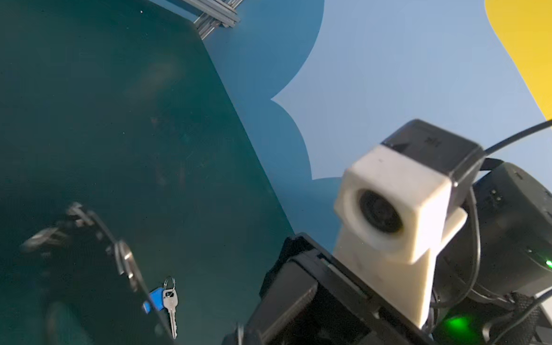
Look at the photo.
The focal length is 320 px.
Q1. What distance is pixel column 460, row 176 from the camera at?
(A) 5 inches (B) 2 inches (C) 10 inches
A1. (A) 5 inches

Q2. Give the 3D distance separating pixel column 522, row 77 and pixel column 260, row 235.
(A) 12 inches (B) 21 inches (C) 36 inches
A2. (B) 21 inches

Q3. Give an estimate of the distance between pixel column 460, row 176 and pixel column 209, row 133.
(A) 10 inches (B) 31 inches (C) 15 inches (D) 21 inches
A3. (D) 21 inches

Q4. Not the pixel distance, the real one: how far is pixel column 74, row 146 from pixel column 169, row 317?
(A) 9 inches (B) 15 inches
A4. (A) 9 inches

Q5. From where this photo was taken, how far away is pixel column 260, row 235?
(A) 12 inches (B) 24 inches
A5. (B) 24 inches

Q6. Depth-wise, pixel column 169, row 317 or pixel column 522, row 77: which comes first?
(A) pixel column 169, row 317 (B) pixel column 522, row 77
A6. (A) pixel column 169, row 317

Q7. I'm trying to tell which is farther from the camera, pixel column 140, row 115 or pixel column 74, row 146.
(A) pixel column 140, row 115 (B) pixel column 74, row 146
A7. (A) pixel column 140, row 115

